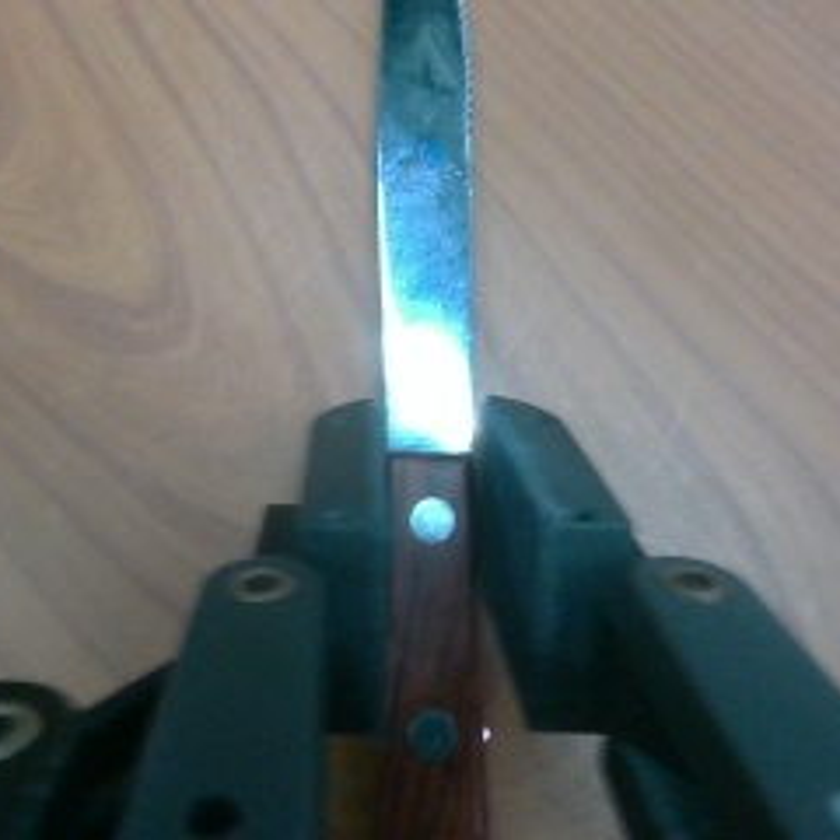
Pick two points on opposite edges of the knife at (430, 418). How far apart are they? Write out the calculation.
Physical size ≈ 1.1 cm
Opposite edges: (386, 418), (474, 418)
Size in pixels = 474 − 386 = 88 px
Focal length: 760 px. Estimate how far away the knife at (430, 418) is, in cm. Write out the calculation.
Depth = focal length × physical size ÷ size in pixels = 760 × 1.1 ÷ 88 = 9.5 cm
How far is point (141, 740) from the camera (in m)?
0.067
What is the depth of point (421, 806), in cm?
8.5
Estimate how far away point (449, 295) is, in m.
0.100
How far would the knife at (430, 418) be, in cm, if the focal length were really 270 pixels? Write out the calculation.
Depth = focal length × physical size ÷ size in pixels = 270 × 1.1 ÷ 88 = 3.4 cm
